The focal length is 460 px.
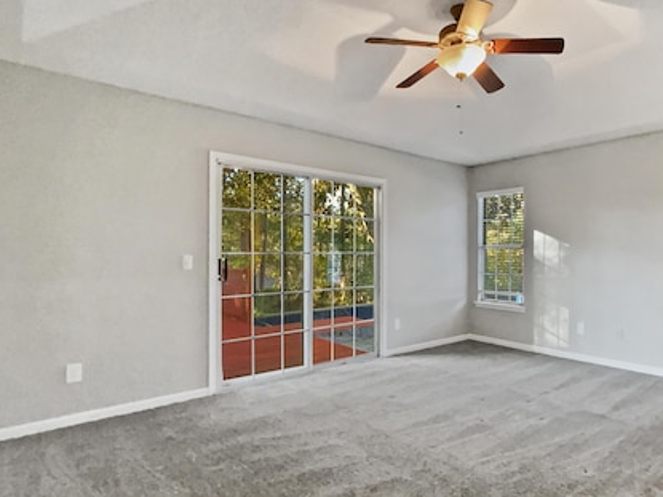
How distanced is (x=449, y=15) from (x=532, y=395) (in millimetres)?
3202

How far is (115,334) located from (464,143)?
4.03 meters

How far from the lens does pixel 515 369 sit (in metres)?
4.78

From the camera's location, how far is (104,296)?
398 centimetres

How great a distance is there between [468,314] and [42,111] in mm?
5350

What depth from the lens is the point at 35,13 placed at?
9.49 ft

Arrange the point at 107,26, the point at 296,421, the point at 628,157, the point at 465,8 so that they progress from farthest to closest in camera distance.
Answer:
the point at 628,157 → the point at 296,421 → the point at 107,26 → the point at 465,8

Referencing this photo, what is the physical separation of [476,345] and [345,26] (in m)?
4.56

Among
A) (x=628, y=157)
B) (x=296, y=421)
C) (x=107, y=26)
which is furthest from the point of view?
(x=628, y=157)

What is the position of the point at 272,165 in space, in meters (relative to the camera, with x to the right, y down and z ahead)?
(-0.56, -0.84, 4.80)

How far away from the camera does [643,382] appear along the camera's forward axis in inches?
163

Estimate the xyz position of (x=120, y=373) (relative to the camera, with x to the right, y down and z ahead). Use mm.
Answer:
(-1654, 1001, 4030)

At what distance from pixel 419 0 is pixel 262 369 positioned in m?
3.67

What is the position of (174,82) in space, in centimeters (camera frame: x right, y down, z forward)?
(-120, -132, 387)

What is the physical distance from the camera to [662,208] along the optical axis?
437cm

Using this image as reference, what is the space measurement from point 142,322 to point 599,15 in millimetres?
4039

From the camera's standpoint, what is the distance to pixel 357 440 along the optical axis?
10.6 ft

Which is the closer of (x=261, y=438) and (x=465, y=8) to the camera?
(x=465, y=8)

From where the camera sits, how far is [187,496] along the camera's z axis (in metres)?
2.63

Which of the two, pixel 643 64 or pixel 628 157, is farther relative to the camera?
pixel 628 157

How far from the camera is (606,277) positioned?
15.9 ft

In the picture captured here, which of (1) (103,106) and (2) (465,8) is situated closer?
(2) (465,8)

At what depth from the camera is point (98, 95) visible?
397 cm
